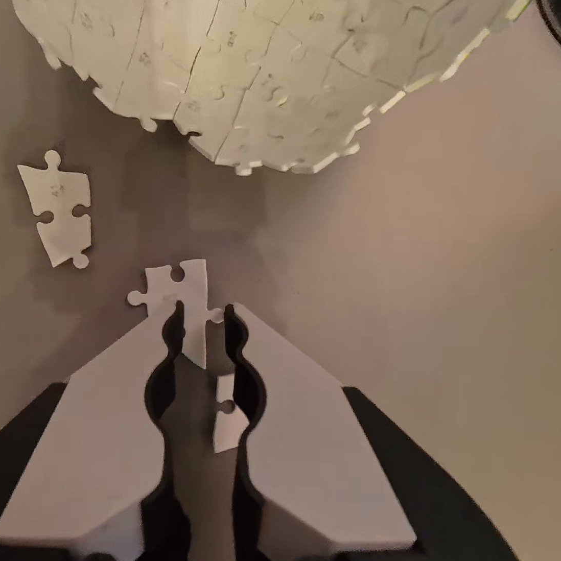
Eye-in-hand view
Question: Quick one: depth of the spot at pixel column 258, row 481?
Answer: approx. 6.8 centimetres

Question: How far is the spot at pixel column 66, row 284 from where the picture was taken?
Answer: approx. 14.6 centimetres

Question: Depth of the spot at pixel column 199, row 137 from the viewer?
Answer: approx. 15.6 centimetres

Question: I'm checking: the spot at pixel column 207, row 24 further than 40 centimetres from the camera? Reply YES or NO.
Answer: NO

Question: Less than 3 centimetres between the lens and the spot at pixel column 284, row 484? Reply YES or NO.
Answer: NO

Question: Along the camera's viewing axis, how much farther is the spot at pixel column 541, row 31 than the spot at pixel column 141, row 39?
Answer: approx. 5.6 centimetres

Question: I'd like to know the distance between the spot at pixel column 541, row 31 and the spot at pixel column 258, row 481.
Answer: approx. 22.8 centimetres

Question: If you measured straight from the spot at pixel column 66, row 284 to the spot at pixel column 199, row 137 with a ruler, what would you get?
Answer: approx. 7.3 centimetres

